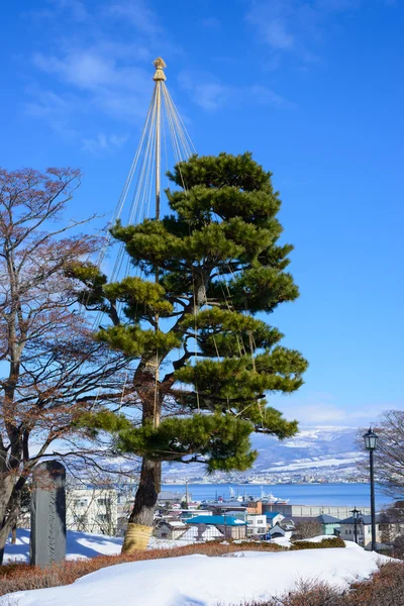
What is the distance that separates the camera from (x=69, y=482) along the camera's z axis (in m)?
19.0

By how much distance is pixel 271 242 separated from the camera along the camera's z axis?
1501 cm

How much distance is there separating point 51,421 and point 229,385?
4002mm

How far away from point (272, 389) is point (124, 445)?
333 cm

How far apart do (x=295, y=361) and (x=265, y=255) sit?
3056 mm

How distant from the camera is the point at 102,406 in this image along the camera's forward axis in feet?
50.1

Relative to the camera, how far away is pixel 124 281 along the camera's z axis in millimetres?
13992

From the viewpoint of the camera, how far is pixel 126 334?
13.3 metres

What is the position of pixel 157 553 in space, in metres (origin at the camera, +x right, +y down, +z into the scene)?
(-0.86, 4.78, 12.16)

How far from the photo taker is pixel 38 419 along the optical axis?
1379 cm

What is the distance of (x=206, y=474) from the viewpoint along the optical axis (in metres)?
13.0

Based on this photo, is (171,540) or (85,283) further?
(171,540)

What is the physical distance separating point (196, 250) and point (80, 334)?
13.1 feet

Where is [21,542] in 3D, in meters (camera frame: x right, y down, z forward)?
(-5.27, 7.02, 18.66)

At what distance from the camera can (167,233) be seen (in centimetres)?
1462

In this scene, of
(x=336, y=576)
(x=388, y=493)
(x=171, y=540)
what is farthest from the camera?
(x=388, y=493)

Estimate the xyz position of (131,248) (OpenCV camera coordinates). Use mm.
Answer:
(-1603, -1234, 14570)

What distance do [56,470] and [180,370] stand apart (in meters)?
3.44

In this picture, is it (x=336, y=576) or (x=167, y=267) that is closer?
(x=336, y=576)

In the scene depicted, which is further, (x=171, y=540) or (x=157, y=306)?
(x=171, y=540)

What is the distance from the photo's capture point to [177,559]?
9.54m

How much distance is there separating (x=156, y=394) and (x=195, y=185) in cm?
520

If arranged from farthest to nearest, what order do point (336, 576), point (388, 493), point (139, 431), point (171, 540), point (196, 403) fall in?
point (388, 493) → point (171, 540) → point (196, 403) → point (139, 431) → point (336, 576)
